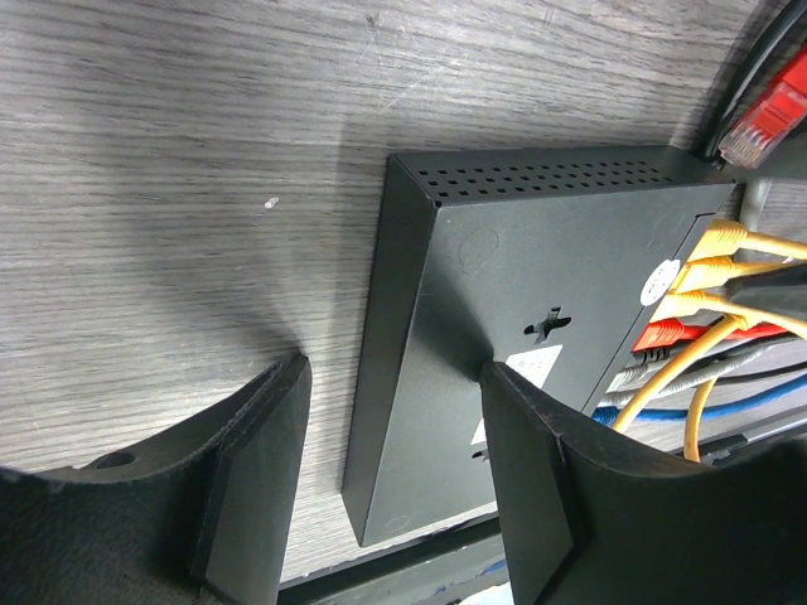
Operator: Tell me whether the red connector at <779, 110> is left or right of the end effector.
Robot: Right.
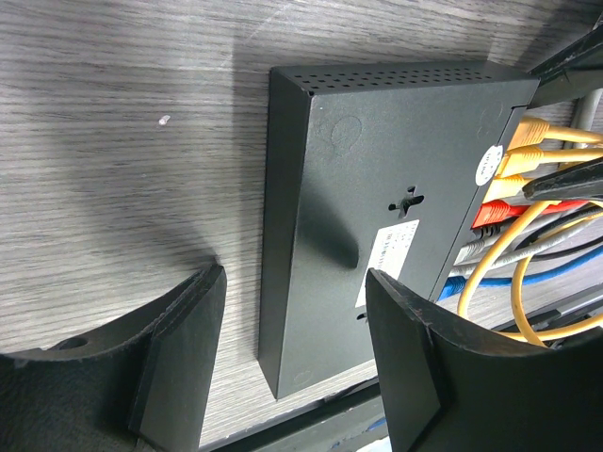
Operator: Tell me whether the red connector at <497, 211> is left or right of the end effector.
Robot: Right.
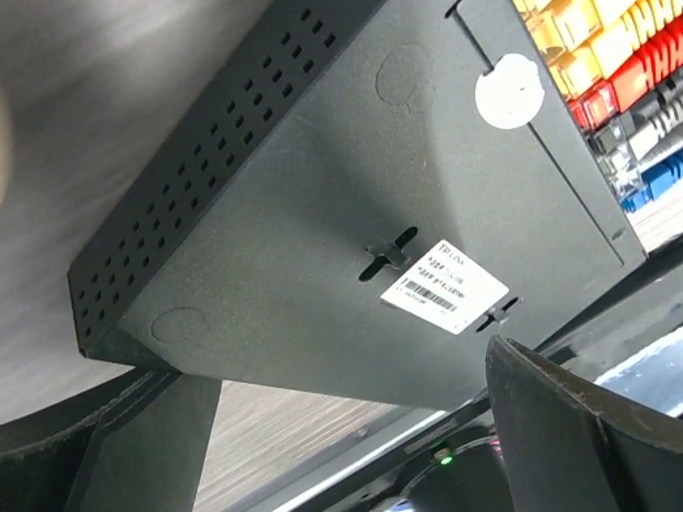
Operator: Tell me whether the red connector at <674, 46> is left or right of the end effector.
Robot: Right.
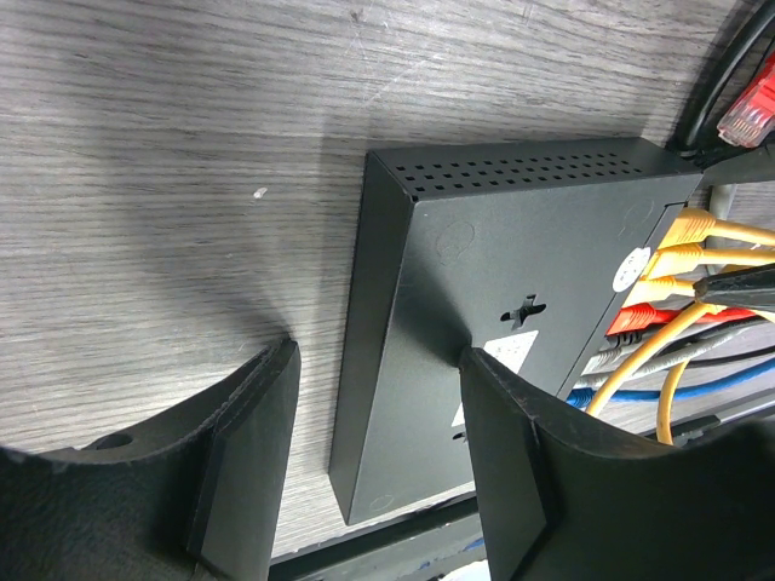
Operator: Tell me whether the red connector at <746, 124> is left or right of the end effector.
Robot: Right.
